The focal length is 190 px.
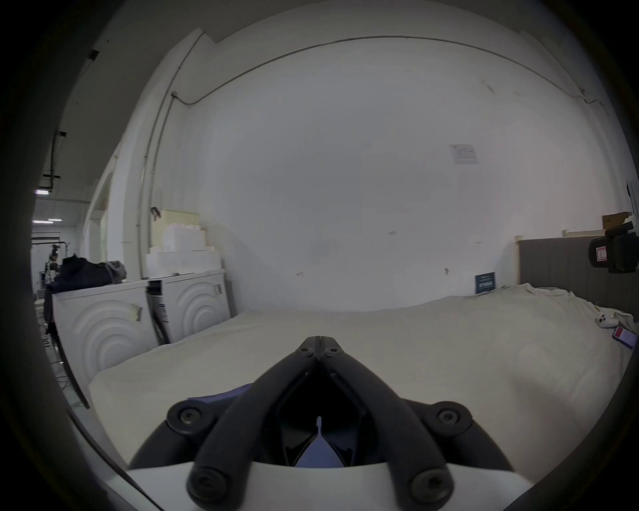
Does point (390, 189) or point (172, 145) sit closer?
point (390, 189)

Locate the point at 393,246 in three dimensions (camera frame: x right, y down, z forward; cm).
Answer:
(46.5, -6.4, 114.3)

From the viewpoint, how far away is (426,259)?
1088 mm

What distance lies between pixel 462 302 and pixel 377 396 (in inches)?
45.94

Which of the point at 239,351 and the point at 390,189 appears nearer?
the point at 239,351

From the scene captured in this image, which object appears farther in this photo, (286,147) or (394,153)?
(286,147)

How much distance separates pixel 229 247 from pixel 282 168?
780mm

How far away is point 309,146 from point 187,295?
1.329m

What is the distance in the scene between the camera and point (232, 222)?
145.6 centimetres

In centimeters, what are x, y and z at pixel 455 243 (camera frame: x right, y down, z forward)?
(89.0, -8.1, 103.2)

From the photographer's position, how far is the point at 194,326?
98.1cm

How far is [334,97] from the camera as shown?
1.185 meters

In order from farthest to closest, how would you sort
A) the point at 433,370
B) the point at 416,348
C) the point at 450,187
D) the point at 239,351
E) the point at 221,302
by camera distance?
the point at 221,302 → the point at 450,187 → the point at 239,351 → the point at 416,348 → the point at 433,370

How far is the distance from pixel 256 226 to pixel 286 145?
681mm

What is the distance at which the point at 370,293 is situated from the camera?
3.877ft

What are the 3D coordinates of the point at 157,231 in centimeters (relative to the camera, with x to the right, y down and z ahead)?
(-124.5, -18.6, 108.9)

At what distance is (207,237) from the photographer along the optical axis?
154.0cm

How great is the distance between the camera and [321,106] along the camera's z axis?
1214 millimetres

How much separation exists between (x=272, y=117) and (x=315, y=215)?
3.280 feet

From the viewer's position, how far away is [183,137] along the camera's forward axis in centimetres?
164.1

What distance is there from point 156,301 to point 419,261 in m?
1.631

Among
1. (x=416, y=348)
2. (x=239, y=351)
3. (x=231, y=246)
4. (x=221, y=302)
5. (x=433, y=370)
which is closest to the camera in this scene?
(x=433, y=370)

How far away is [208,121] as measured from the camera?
1526 mm
